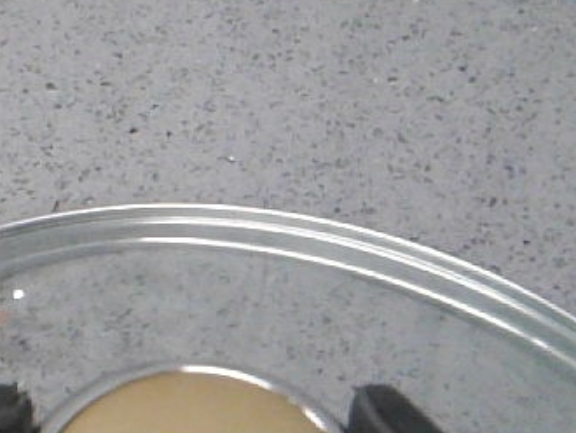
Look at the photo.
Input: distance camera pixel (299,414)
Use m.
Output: About 0.100 m
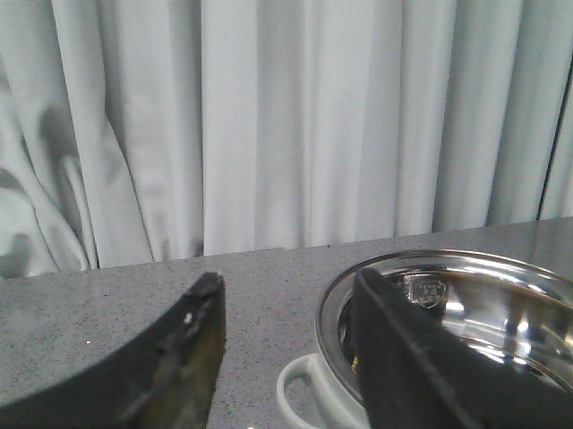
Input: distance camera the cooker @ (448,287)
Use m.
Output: About 0.419 m
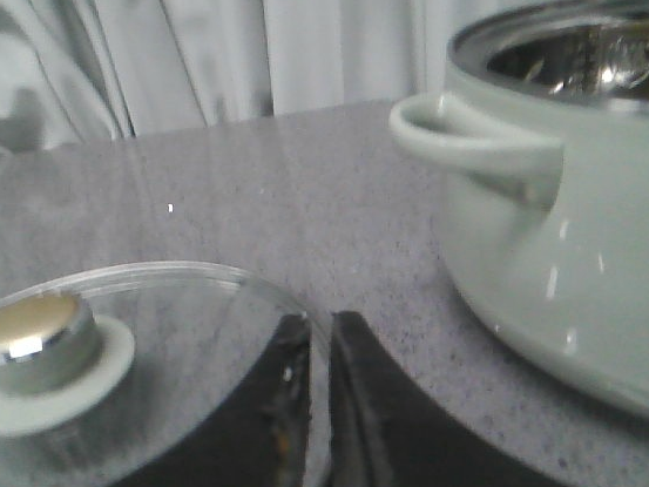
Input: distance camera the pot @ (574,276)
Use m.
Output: About 0.201 m
